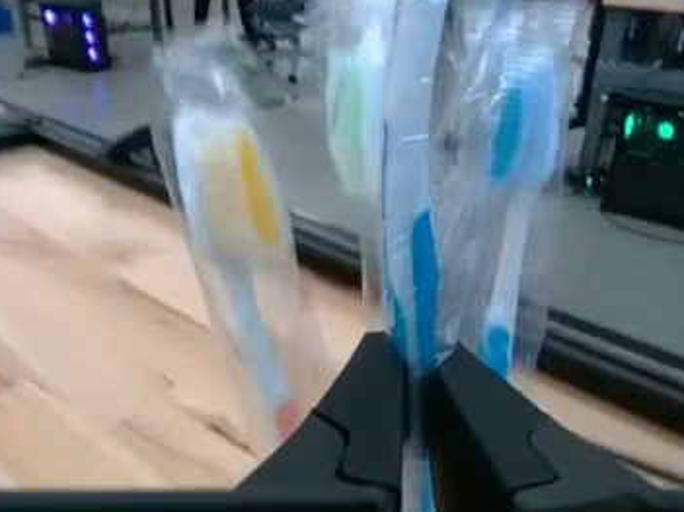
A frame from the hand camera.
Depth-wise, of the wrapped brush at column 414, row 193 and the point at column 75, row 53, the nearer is the wrapped brush at column 414, row 193.
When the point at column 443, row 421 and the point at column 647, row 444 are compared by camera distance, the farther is the point at column 647, row 444.
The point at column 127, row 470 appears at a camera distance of 0.29 meters.
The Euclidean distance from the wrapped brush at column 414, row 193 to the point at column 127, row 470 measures 0.25 meters.
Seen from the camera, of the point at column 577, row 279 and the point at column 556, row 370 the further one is the point at column 577, row 279.
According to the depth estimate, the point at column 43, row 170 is 0.61 meters from the camera.
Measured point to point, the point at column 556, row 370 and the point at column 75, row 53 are 4.99 meters apart.
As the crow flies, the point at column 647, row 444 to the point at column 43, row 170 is 0.56 meters.
